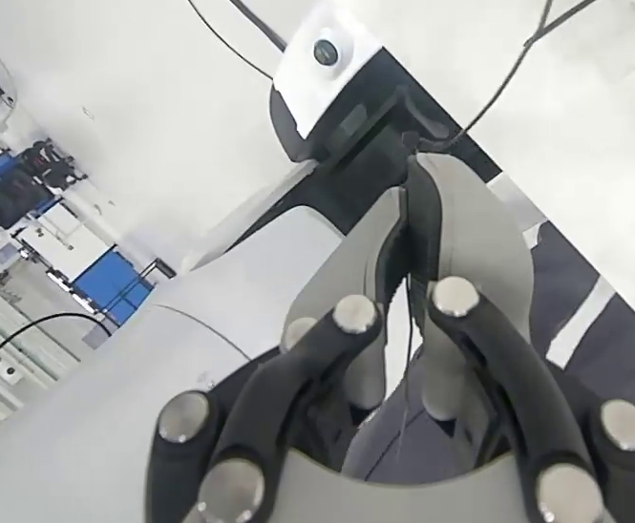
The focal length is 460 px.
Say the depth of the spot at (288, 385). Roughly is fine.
8 cm

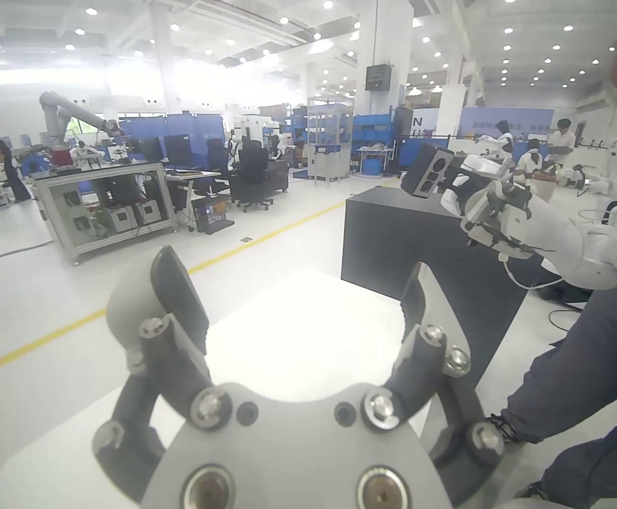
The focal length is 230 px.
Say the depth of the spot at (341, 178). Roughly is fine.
605 cm

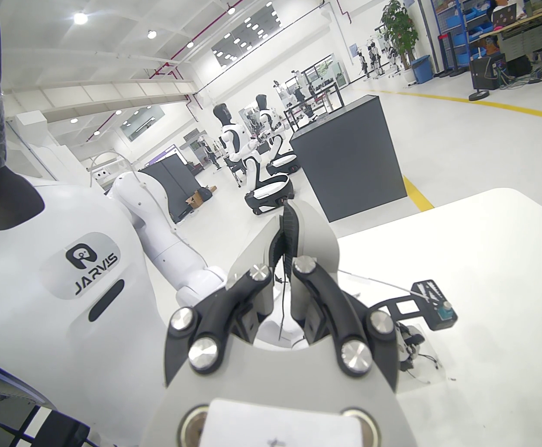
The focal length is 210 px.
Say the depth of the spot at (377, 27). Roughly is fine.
443 cm

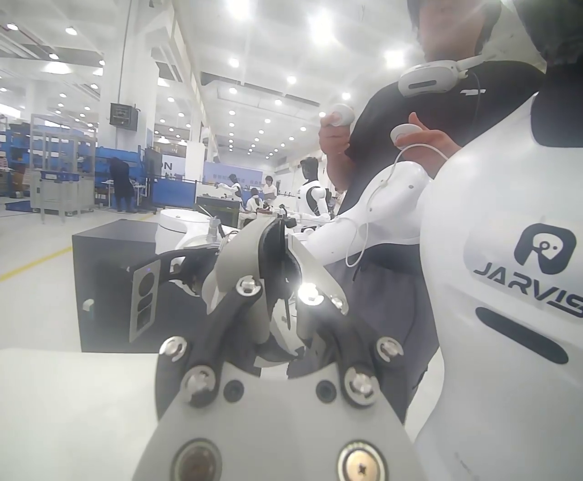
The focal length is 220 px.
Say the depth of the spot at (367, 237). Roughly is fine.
42 cm

